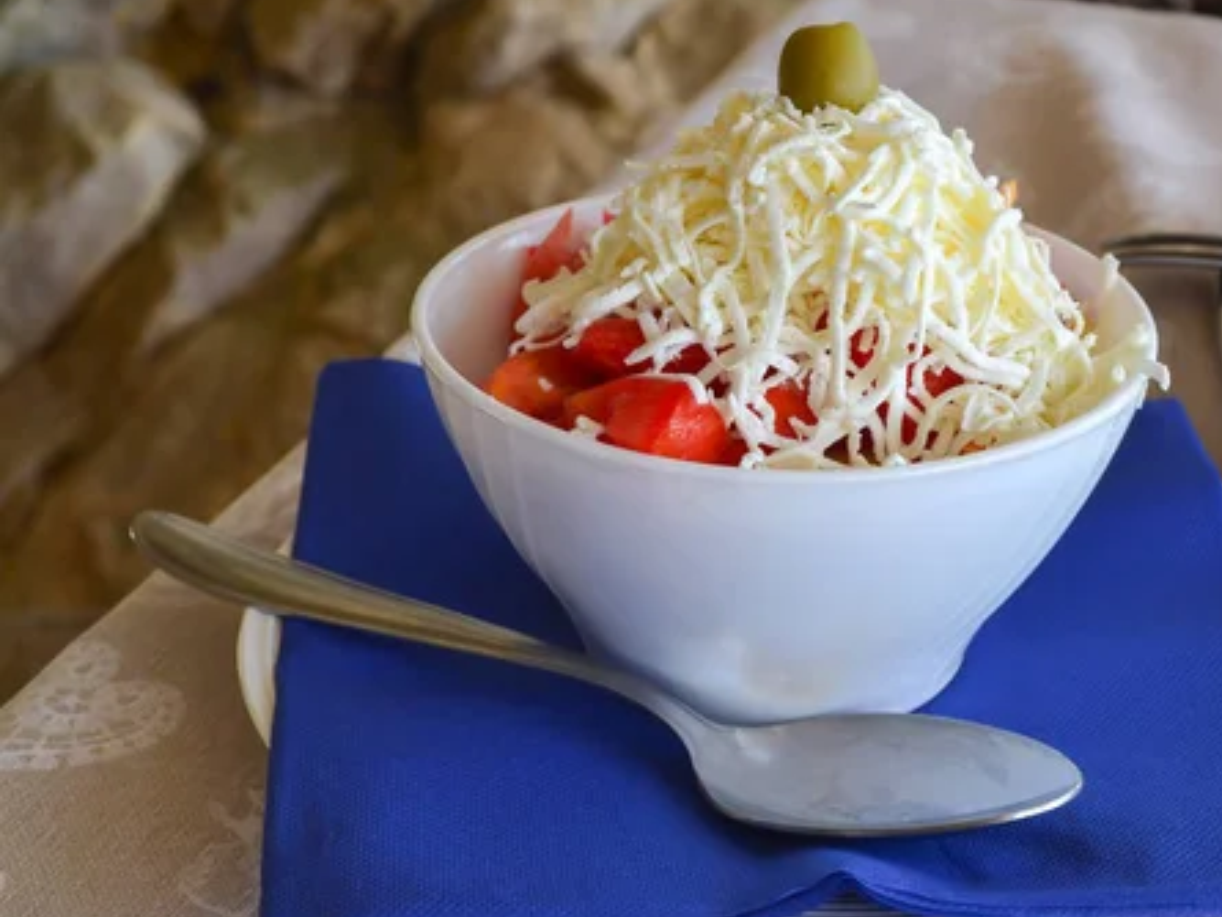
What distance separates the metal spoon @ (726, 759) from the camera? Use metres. Looks like 0.419 metres.
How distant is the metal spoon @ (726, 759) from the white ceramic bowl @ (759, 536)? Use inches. Approximately 1.7 inches.
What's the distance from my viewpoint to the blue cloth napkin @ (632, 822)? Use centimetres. About 40.5 centimetres from the camera.
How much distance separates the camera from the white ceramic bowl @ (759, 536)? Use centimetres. I'd estimate 40.4 centimetres.
